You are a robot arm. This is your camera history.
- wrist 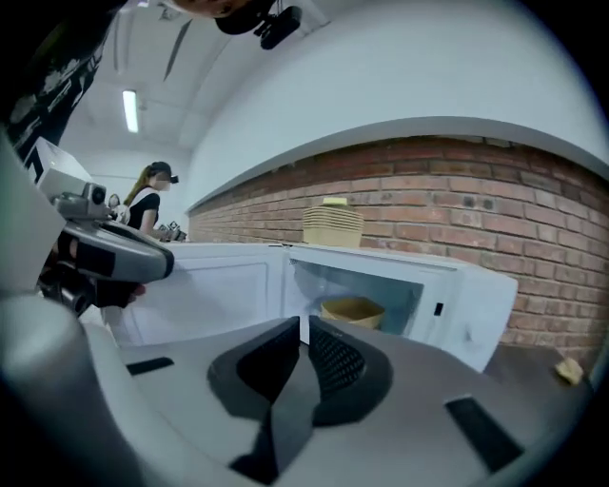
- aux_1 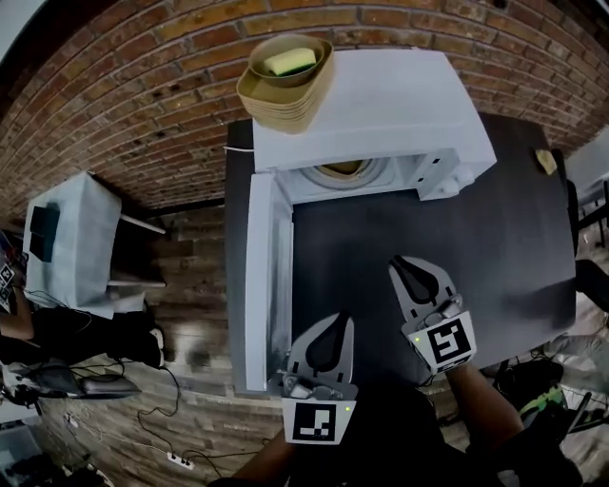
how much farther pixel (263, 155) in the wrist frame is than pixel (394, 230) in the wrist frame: 25.0cm
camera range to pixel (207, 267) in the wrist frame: 21.3cm
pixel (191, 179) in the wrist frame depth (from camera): 204.9cm
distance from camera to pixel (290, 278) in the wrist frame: 35.2cm
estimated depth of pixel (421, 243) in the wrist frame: 38.6cm
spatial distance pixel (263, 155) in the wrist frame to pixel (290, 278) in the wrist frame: 69.1cm
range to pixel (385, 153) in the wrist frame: 44.1cm
